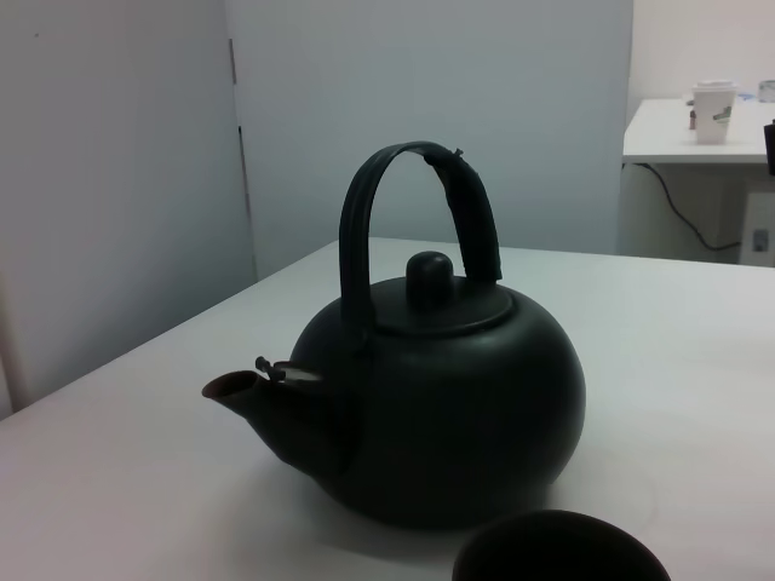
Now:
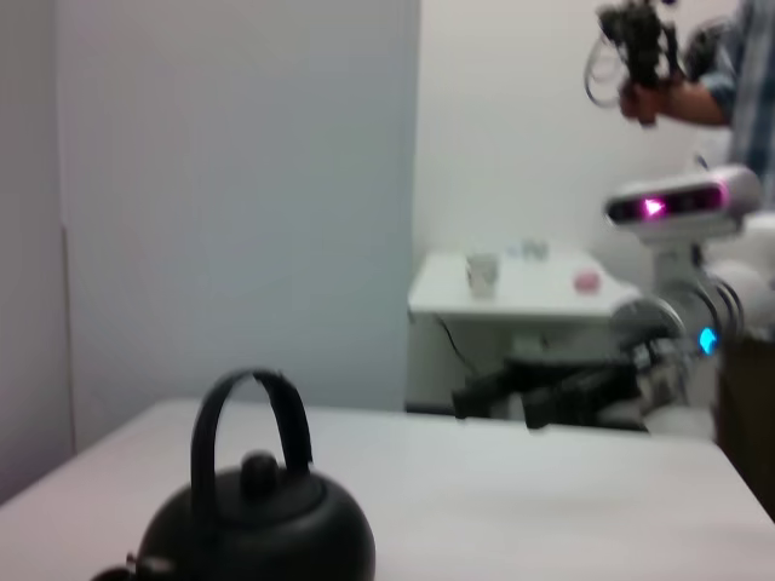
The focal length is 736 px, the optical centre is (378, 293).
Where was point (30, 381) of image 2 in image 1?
[206, 212]
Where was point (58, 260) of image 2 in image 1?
[227, 83]
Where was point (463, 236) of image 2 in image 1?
[685, 79]
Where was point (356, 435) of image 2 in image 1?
[557, 273]
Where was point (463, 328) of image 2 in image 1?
[683, 184]
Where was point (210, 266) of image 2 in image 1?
[386, 83]
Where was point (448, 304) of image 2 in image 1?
[667, 150]
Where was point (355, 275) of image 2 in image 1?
[558, 84]
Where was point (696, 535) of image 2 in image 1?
out of view
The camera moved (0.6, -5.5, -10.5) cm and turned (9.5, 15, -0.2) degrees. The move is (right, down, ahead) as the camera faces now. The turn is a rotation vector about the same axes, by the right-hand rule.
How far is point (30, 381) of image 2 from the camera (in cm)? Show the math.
Same point in image 1: (206, 212)
Lens distortion: small
Without the rotation = (206, 212) rotated by (-9.5, -15, 0.2) degrees = (-15, 332)
Shift in y = 332 - 381 = -49 px
Pixels from centre = 332 - 293 = 39 px
Depth = (focal length × move down - pixels from centre × move ahead) / shift = (736 × (-5.5) - 39 × (-10.5)) / (-49) = (-4048 - (-409.5)) / (-49) = -3638.5 / (-49) = 74.3 cm
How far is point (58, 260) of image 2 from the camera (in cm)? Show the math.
Same point in image 1: (227, 83)
Lens distortion: small
Without the rotation = (227, 83) rotated by (-9.5, -15, 0.2) degrees = (19, 197)
Shift in y = 197 - 260 = -63 px
Pixels from centre = 197 - 293 = -96 px
Depth = (focal length × move down - pixels from centre × move ahead) / shift = (736 × (-5.5) - (-96) × (-10.5)) / (-63) = (-4048 - 1008) / (-63) = -5056 / (-63) = 80.3 cm
